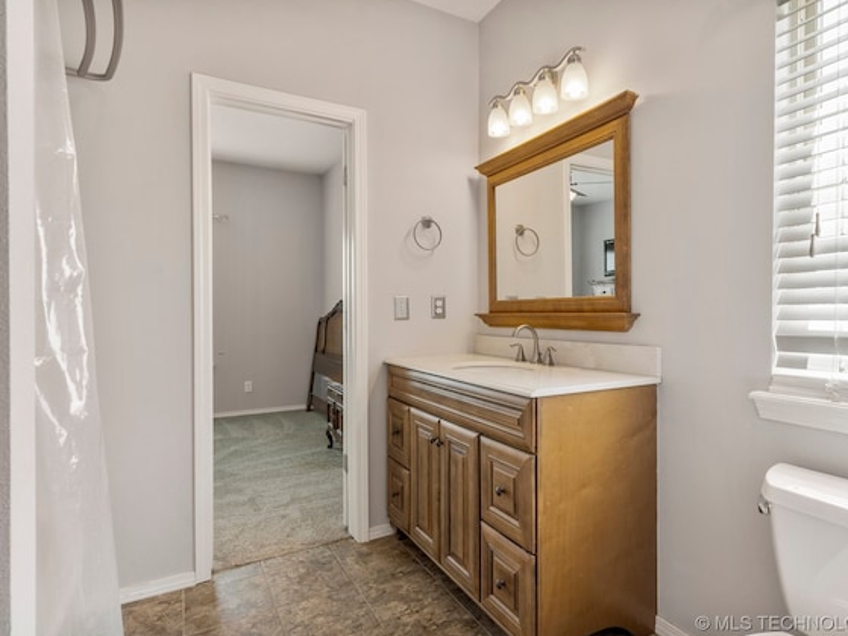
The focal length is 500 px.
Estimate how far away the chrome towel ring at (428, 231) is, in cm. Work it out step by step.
Opposite edges: (426, 215), (426, 252)
True size ~ 18.9 cm
Apparent size = 252 - 215 = 37 px
Depth = focal length * true size / apparent size = 500 * 18.9 / 37 = 255.4 cm
